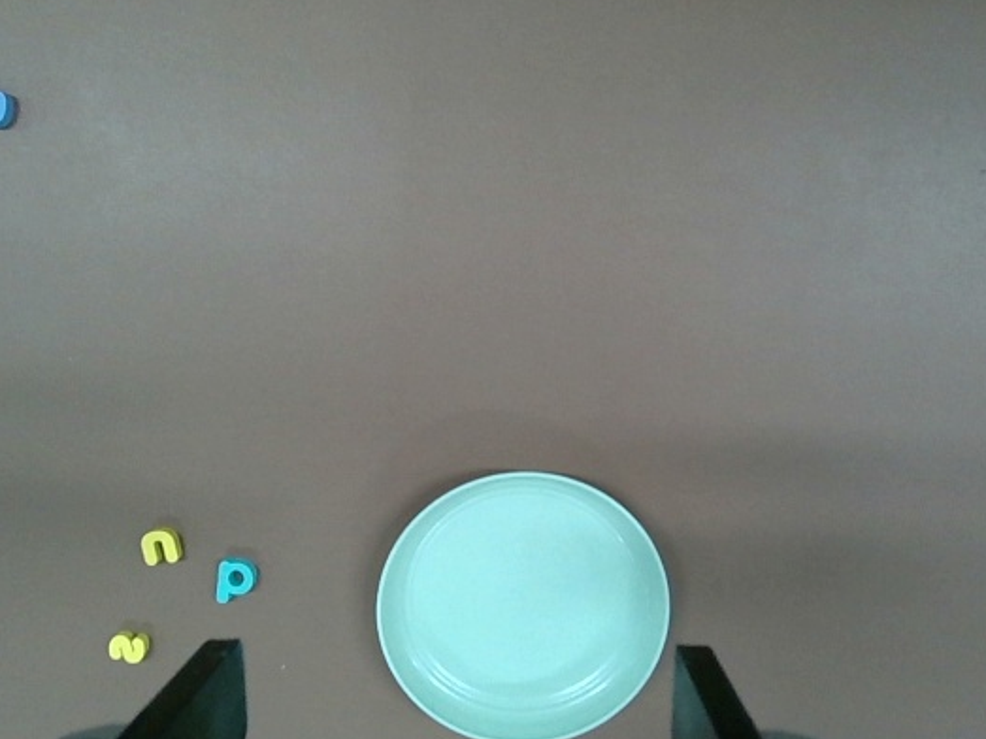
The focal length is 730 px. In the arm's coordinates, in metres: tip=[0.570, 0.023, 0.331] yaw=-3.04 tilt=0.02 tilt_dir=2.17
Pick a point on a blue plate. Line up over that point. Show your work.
Blue plate: pixel (523, 589)
Spot straight below the gripper: (487, 416)
Error right in the image ~ 0.023 m
Error up in the image ~ -0.123 m
Image right, in the arm's axes = (cos(yaw), sin(yaw)) = (cos(-3.04), sin(-3.04)) = (-0.995, -0.101)
Image up, in the arm's axes = (-sin(yaw), cos(yaw)) = (0.101, -0.995)
Move = error right * image right + error up * image up = 0.023 * (-0.995, -0.101) + (-0.123) * (0.101, -0.995) = (-0.035, 0.120) m
New position = tip + move = (0.570, 0.023) + (-0.035, 0.120) = (0.535, 0.143) m
Distance to move = sqrt((-0.035)**2 + 0.120**2) = 0.125 m
Lined up to begin with (within 0.02 m)? 0.125 >= 0.02, so no
